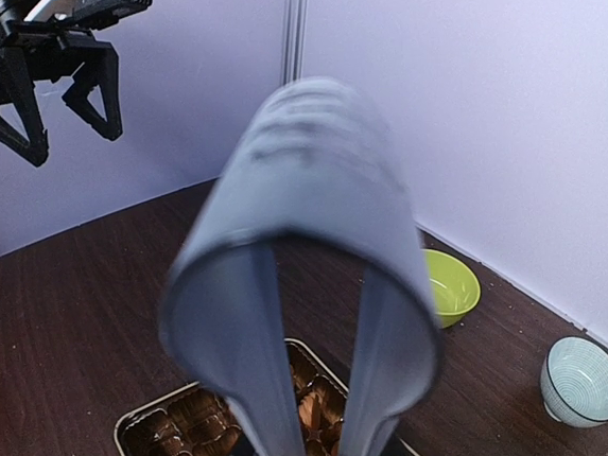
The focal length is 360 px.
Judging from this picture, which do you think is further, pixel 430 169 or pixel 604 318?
pixel 430 169

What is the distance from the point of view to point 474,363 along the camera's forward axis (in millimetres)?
360

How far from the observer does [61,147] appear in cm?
47.2

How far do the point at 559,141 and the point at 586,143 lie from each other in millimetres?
38

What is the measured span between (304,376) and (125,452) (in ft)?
0.536

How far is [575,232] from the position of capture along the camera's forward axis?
1.316ft

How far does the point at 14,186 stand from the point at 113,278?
242mm

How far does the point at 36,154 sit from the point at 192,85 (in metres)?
0.458

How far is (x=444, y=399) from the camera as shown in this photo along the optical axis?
32.3 centimetres

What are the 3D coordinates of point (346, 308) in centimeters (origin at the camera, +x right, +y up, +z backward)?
(5.1, -9.6, -42.3)

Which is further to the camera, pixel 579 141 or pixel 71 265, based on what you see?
pixel 71 265

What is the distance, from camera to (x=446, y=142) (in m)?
0.524

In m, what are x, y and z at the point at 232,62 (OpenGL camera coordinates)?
(-0.136, 0.314, -0.626)

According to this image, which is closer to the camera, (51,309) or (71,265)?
(51,309)

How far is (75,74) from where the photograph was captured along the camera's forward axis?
25.7 cm

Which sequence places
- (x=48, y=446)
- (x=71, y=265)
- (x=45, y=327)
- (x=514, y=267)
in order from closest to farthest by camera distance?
1. (x=48, y=446)
2. (x=45, y=327)
3. (x=71, y=265)
4. (x=514, y=267)

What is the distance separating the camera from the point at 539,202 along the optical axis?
434mm

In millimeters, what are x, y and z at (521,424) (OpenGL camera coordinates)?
(227, -207, -291)

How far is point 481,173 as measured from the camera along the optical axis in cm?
49.4

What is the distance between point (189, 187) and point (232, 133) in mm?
156

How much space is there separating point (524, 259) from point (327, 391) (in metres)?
0.384

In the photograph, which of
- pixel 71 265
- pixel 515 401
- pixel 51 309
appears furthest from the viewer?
pixel 71 265

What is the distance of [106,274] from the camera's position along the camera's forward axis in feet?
1.416
